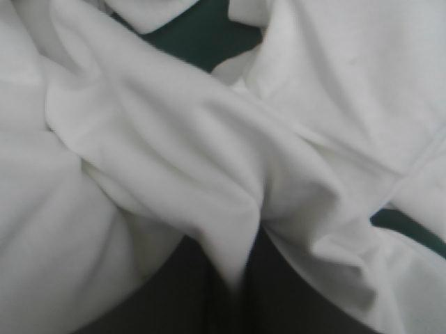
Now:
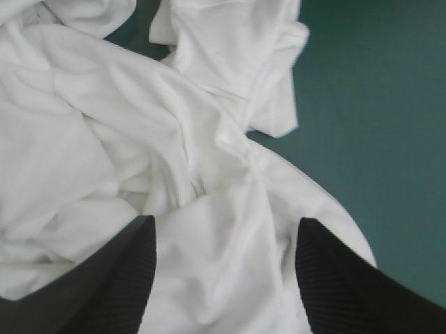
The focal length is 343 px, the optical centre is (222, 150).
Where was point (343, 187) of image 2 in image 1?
out of view
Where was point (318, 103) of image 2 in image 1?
out of view
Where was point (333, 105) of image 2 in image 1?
out of view
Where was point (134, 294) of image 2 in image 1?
on the gripper
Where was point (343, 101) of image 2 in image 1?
out of view
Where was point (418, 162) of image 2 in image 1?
out of view
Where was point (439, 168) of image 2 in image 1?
out of view
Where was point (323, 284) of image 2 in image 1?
on the gripper
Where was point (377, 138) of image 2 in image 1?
out of view
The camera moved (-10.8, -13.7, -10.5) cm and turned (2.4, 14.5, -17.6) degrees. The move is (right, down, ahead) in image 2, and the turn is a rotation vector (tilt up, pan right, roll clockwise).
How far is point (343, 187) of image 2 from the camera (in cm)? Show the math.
Match in image 1: out of view, so can't triangulate
Depth ≈ 24.3 cm
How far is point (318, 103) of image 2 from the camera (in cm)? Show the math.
Match in image 1: out of view, so can't triangulate
Depth ≈ 24.2 cm
